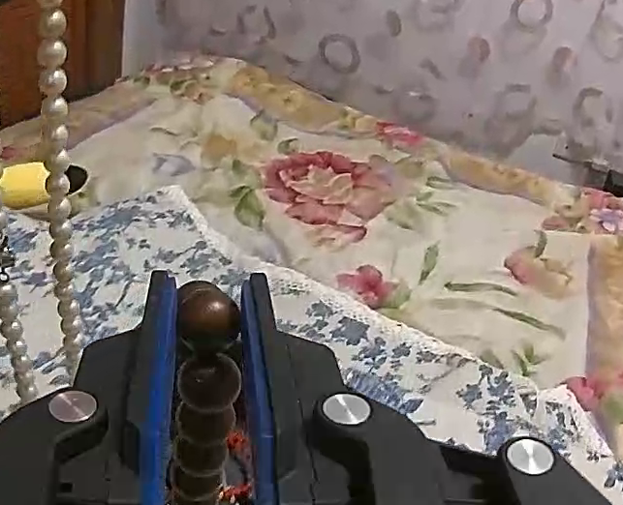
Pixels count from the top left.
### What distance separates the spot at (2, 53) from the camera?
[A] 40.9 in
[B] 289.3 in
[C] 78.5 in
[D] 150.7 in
[A]

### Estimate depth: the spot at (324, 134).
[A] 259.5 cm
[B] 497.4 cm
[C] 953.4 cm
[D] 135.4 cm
[D]

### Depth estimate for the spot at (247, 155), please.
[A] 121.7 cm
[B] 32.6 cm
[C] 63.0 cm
[A]

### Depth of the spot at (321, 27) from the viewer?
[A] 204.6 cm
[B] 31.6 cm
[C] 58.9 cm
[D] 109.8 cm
[A]

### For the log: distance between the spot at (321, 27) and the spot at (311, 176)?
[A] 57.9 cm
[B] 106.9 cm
[B]

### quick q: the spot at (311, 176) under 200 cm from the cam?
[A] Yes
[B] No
[A]

